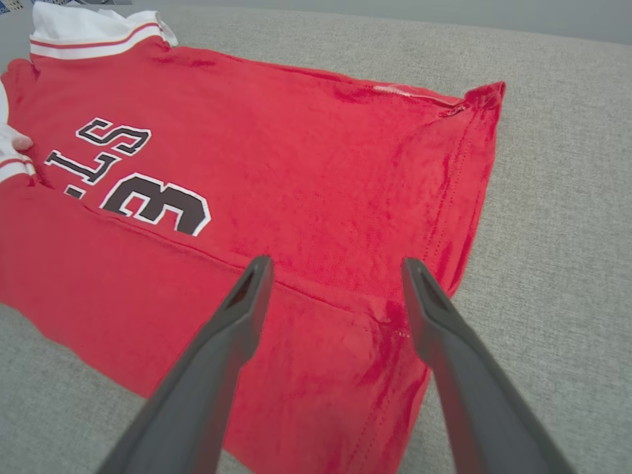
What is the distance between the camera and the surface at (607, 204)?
168 millimetres
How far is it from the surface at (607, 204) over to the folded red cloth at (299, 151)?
177 millimetres
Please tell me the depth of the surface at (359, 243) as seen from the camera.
175 millimetres
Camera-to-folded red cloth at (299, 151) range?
209 millimetres
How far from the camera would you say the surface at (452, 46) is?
250 millimetres
